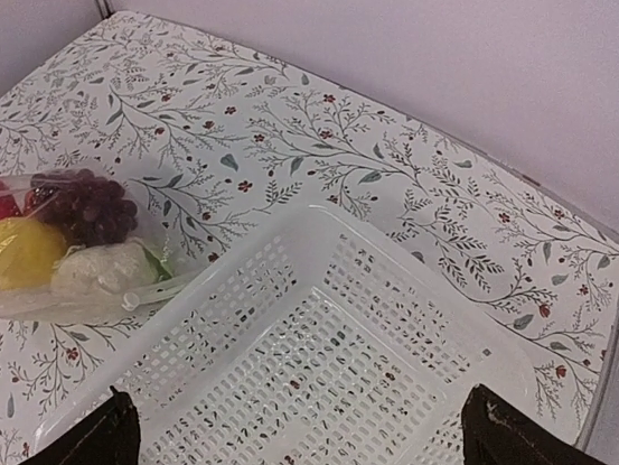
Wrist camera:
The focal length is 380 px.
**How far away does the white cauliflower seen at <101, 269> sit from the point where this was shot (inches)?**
About 12.1 inches.

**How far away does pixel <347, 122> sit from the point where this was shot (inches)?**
About 20.3 inches.

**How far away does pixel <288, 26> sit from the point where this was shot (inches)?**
About 21.1 inches.

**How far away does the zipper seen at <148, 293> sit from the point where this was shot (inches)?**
About 13.2 inches.

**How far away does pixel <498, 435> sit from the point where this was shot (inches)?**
About 3.0 inches.

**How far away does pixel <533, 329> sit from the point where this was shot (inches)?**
About 14.6 inches.

